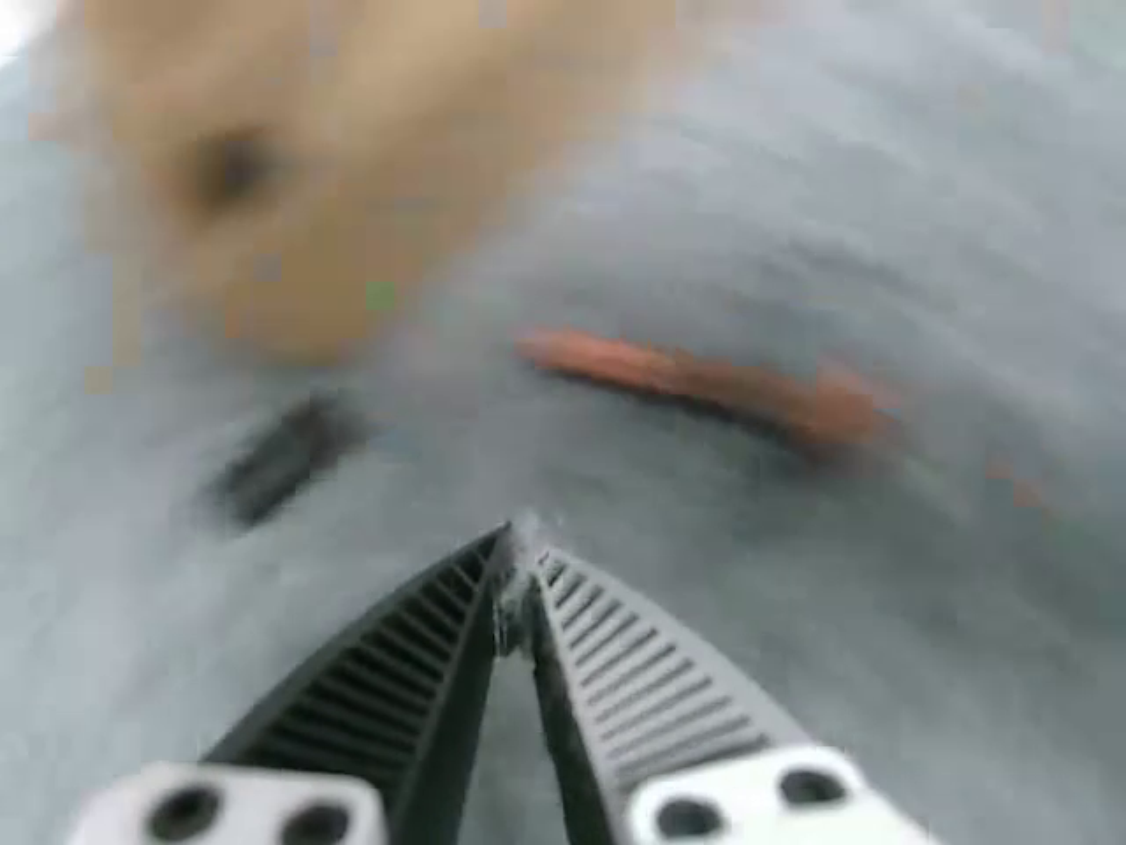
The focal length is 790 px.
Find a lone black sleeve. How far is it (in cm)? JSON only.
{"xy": [282, 462], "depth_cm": 20.8}
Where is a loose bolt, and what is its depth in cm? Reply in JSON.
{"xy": [702, 379], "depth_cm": 16.6}
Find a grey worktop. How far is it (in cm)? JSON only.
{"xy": [987, 580], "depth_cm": 14.0}
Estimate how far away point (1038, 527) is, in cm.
13.8
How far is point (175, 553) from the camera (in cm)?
21.8
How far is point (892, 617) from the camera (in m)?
0.144
